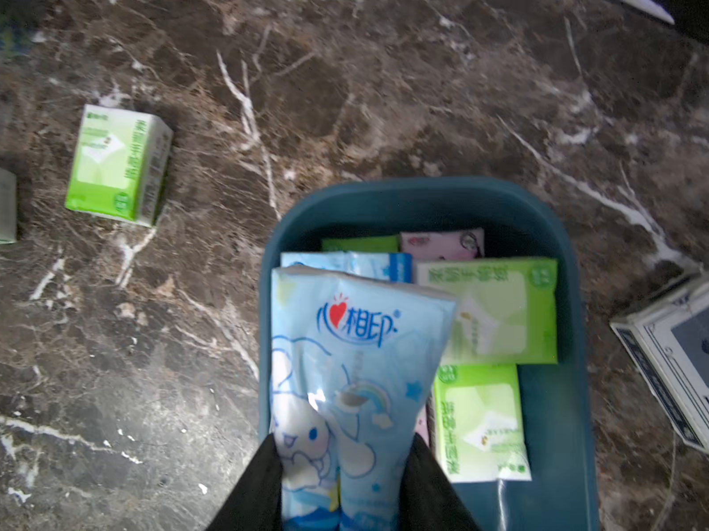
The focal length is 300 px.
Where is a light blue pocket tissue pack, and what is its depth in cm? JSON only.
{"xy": [359, 332], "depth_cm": 7.4}
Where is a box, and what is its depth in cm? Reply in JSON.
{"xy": [126, 139], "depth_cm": 20.8}
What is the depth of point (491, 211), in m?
0.174
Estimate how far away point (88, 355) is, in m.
0.229
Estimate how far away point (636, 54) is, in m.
0.221
